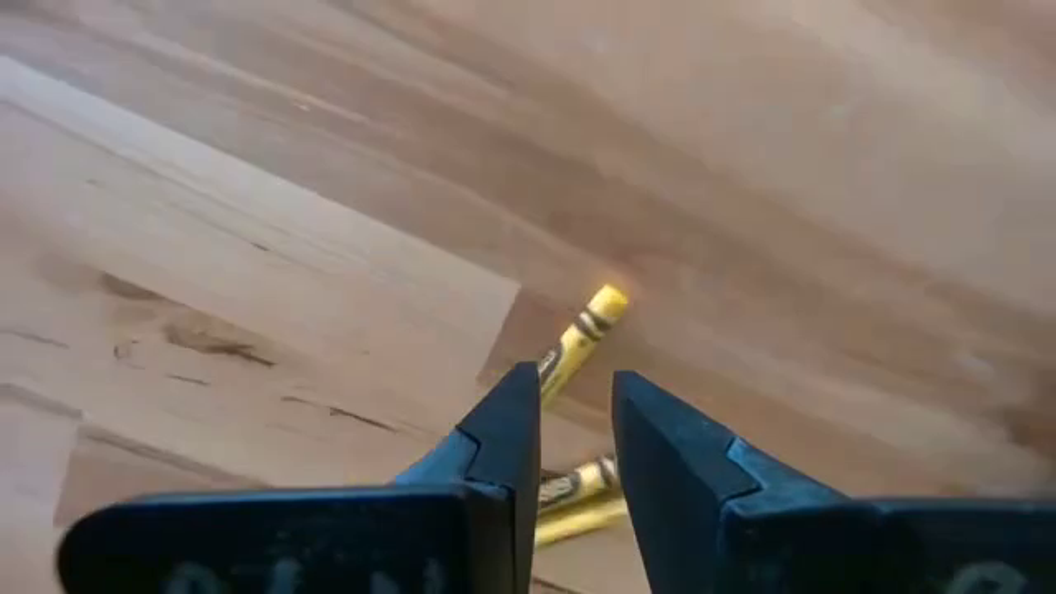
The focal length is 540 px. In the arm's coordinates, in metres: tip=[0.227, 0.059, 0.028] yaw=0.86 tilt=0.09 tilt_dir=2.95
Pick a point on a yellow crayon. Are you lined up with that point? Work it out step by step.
Yellow crayon: pixel (563, 360)
Spot straight below the gripper: (582, 323)
Offset right in the picture ≈ -0.005 m
Offset up in the picture ≈ -0.011 m
Picture right, in the arm's axes = (cos(yaw), sin(yaw)) = (cos(0.86), sin(0.86)) = (0.652, 0.758)
Picture up, in the arm's axes = (-sin(yaw), cos(yaw)) = (-0.758, 0.652)
Move = offset right × picture right + offset up × picture up = -0.005 × (0.652, 0.758) + (-0.011) × (-0.758, 0.652) = (0.005, -0.011) m
New position = tip + move = (0.227, 0.059) + (0.005, -0.011) = (0.232, 0.048) m
Length of the move = √(0.005² + (-0.011)²) = 0.012 m
Lined up (within 0.02 m)? 0.012 < 0.02, so yes
